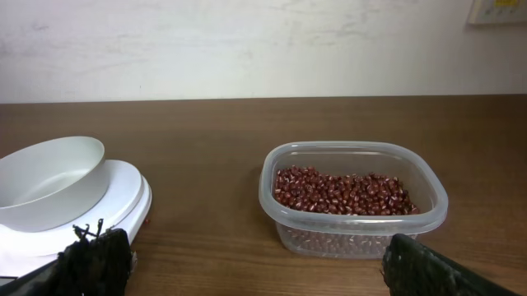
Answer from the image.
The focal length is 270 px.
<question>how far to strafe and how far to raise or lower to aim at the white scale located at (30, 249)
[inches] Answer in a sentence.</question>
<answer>The lateral and vertical move bringing the gripper in line with the white scale is 8.5 inches to the left and 4.7 inches down.</answer>
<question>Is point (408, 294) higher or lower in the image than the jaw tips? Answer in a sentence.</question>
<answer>Point (408, 294) is lower in the image.</answer>
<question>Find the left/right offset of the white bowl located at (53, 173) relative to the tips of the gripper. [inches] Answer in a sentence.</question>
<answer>Relative to the jaws, the side-to-side position of the white bowl located at (53, 173) is 10.0 inches to the left.</answer>
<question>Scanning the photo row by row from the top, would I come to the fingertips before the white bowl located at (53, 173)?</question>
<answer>No.</answer>
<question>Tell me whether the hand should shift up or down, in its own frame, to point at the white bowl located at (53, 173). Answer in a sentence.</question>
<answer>For pointing at the white bowl located at (53, 173), the required vertical shift in the gripper frame is down.</answer>
